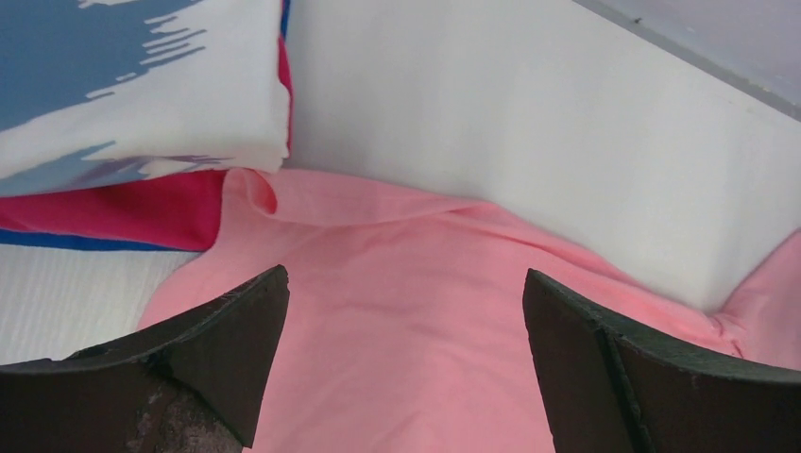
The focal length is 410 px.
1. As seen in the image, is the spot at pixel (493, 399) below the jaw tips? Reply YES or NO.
YES
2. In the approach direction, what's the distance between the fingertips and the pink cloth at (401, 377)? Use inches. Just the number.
0.5
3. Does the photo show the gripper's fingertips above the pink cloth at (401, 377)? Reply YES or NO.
YES
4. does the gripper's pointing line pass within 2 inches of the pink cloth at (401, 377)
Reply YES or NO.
NO
